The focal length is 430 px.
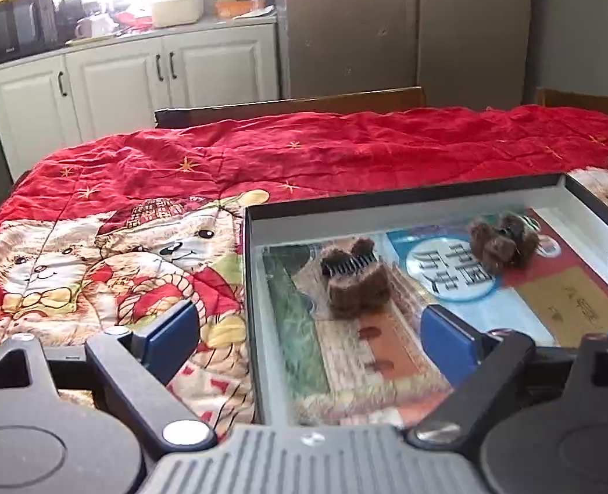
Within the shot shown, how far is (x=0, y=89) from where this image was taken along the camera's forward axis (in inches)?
58.91

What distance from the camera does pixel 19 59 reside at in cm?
143.1

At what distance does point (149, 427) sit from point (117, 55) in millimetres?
1813

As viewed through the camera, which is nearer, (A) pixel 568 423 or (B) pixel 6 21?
(A) pixel 568 423

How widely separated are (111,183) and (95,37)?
1.424 metres

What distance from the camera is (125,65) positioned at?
1.547 m

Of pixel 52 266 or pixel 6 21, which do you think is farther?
pixel 6 21

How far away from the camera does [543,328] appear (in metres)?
0.266

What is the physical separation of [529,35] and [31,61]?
6.757 feet

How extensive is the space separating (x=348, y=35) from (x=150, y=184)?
106.1 centimetres

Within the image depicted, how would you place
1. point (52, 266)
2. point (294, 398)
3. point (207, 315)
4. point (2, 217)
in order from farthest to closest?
point (2, 217), point (52, 266), point (207, 315), point (294, 398)

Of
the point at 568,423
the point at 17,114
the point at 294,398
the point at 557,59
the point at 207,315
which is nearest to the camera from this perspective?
the point at 568,423

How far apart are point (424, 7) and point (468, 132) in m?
0.946

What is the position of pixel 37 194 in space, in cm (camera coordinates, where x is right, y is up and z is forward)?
(-32.9, 5.7, 45.9)

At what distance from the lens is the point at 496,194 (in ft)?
1.236

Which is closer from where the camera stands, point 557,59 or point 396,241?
point 396,241

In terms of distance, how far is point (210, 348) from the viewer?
28.2cm

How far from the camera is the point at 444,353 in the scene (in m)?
0.123

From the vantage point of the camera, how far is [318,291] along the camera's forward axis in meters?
0.313

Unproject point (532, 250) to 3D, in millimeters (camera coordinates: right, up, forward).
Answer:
(180, -6, 309)

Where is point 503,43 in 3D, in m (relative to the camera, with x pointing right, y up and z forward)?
(0.728, 0.727, 1.326)

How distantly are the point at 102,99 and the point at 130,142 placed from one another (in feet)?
4.269

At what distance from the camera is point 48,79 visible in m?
1.516
